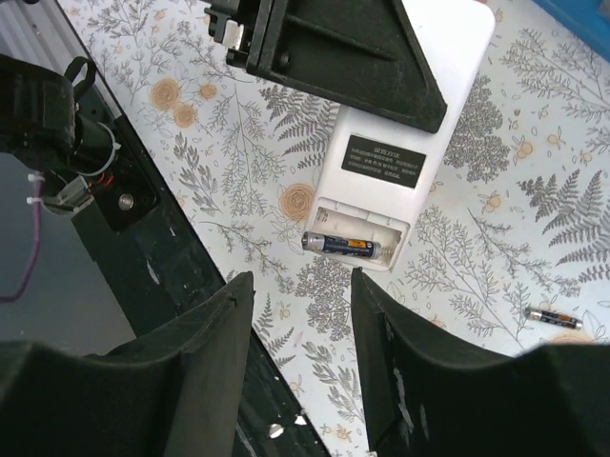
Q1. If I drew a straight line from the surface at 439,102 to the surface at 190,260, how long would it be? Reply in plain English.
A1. roughly 330 mm

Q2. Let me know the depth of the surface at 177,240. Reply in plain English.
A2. Maybe 423 mm.

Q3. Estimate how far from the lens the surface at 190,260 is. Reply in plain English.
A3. 418 mm or so.

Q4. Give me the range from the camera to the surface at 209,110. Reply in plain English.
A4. 431 mm, roughly.

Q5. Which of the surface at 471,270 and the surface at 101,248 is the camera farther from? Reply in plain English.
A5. The surface at 101,248 is the more distant one.

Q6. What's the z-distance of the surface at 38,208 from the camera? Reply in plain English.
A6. Estimated at 466 mm.

